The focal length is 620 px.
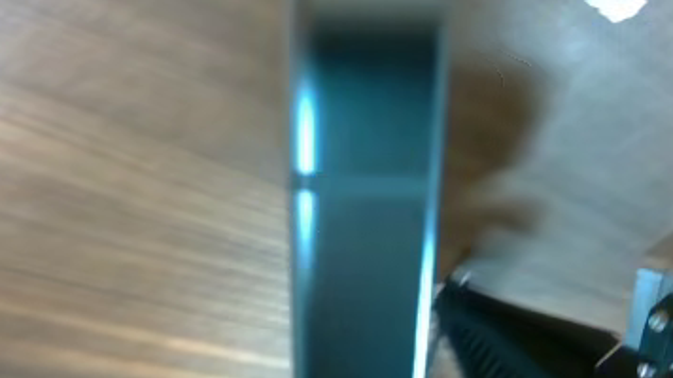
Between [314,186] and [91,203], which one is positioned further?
[91,203]

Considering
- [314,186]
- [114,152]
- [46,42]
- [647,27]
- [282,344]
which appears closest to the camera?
[314,186]

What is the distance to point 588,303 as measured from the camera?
1.139ft

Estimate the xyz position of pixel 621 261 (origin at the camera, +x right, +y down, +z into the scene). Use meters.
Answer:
(0.156, 0.040, 0.330)

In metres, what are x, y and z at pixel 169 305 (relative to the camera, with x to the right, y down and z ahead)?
(-0.075, 0.052, 0.272)

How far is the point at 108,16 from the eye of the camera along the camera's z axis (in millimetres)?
194

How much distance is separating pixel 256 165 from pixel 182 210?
0.035m

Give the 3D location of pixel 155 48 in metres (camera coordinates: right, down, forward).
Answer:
(-0.058, -0.045, 0.203)

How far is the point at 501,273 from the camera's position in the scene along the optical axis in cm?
31.3

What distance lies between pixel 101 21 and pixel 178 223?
84 millimetres

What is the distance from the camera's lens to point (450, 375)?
360 mm

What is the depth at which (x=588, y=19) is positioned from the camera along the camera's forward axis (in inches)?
9.20

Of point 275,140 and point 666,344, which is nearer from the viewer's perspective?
point 666,344

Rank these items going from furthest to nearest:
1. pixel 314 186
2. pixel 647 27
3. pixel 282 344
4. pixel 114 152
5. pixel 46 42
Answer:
pixel 282 344
pixel 647 27
pixel 114 152
pixel 46 42
pixel 314 186

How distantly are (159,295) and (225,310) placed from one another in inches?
1.25

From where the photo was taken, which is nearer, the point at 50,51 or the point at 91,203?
the point at 50,51

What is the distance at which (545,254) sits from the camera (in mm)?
311

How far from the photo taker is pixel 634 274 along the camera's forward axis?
1.116ft

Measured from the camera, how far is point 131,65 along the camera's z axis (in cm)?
20.5

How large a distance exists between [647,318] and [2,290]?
0.245 metres

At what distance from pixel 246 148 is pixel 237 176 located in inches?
0.52

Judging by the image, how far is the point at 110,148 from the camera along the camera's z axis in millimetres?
220

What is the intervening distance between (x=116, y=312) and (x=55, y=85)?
0.109 meters
